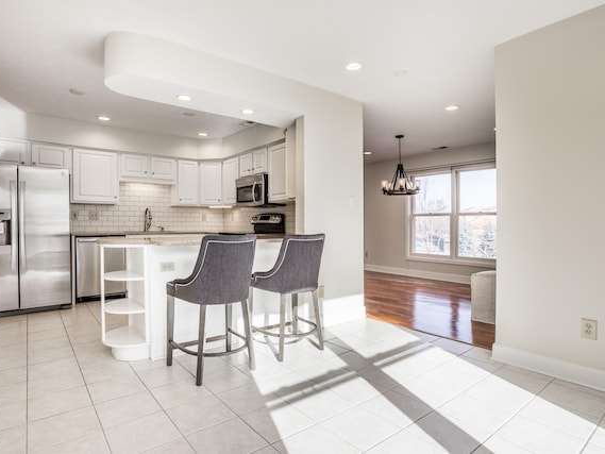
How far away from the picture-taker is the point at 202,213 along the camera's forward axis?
664 cm

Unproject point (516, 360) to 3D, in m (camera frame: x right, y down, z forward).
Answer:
(1.61, 1.01, 2.76)

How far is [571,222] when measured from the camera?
2493 millimetres

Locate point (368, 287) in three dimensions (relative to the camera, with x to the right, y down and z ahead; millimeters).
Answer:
(1105, 1012, 6165)

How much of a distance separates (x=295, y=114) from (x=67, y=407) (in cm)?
294

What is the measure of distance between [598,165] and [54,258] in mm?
5420

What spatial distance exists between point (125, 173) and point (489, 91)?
497 centimetres

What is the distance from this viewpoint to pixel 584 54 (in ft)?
8.00

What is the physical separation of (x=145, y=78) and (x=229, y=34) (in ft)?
2.32

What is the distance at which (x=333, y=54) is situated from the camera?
3.08m

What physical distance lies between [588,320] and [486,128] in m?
3.70

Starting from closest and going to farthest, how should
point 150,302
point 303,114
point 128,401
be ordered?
point 128,401
point 150,302
point 303,114

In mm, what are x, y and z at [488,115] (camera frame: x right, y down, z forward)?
(2428, -1456, 4788)

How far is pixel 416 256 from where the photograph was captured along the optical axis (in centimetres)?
752

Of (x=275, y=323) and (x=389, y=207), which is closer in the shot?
(x=275, y=323)

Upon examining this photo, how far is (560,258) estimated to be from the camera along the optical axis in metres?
2.54

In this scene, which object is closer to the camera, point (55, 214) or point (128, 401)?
point (128, 401)

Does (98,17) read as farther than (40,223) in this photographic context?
No

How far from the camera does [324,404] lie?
85.2 inches

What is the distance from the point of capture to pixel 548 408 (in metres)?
2.11

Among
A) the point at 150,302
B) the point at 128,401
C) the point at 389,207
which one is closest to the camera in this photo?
the point at 128,401

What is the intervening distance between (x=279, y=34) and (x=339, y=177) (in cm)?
164

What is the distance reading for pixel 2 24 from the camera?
8.73 feet
